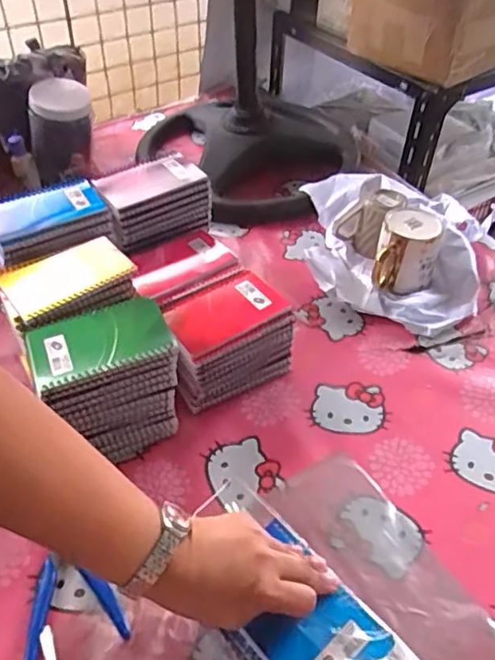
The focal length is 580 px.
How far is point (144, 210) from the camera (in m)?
0.745
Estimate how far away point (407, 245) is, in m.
0.762
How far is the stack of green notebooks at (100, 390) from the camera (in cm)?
61.5
